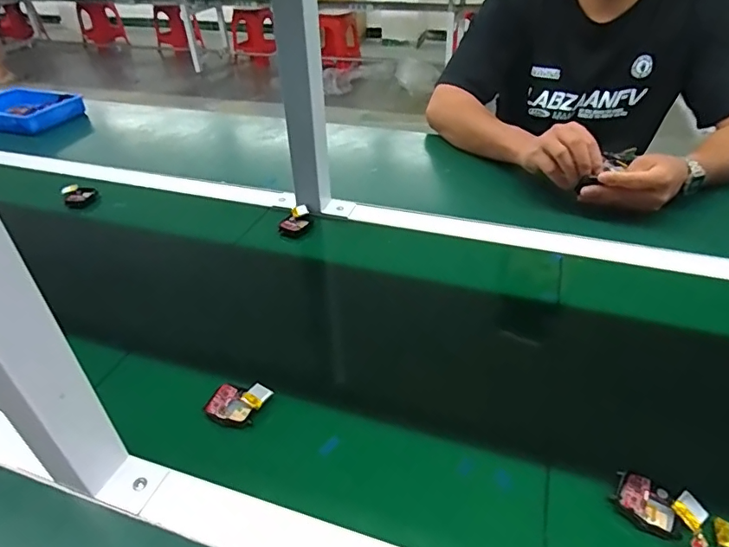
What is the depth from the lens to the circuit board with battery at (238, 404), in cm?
44.6
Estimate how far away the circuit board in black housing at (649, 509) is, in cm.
36.1
